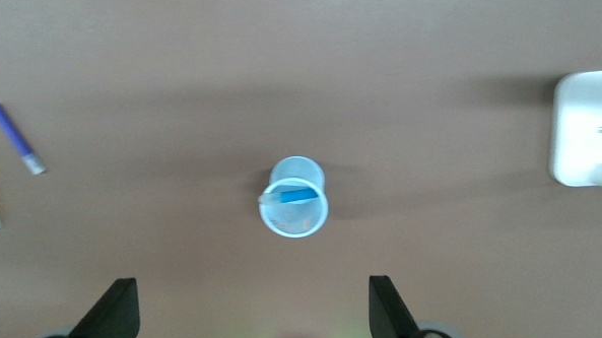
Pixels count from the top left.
Can you confirm the jaws are lined up with the blue marker at pixel (297, 196) to within 1 inch? True or false? False
How far past the fingertips, in the pointing direction, is the blue marker at pixel (297, 196)? Roughly is fine. 16 inches
